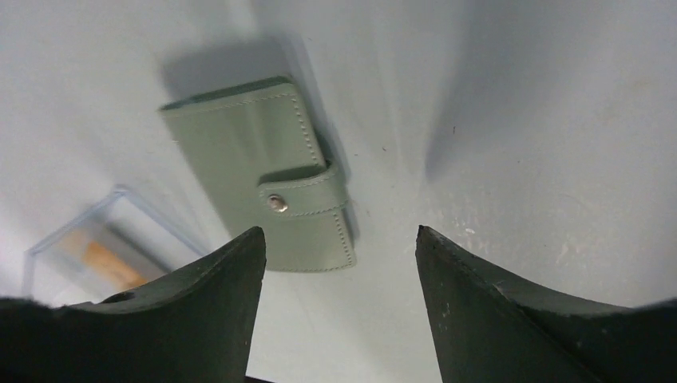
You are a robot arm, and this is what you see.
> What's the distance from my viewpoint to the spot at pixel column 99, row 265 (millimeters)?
Roughly 280 mm.
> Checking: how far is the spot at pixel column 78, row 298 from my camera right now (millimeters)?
Roughly 400 mm.
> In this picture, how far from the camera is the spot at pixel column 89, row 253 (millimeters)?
Roughly 275 mm.
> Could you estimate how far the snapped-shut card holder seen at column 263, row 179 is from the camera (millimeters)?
Roughly 165 mm.
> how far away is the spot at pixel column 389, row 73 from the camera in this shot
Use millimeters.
Roughly 130 mm.
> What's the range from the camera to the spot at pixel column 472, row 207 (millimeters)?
Roughly 154 mm.
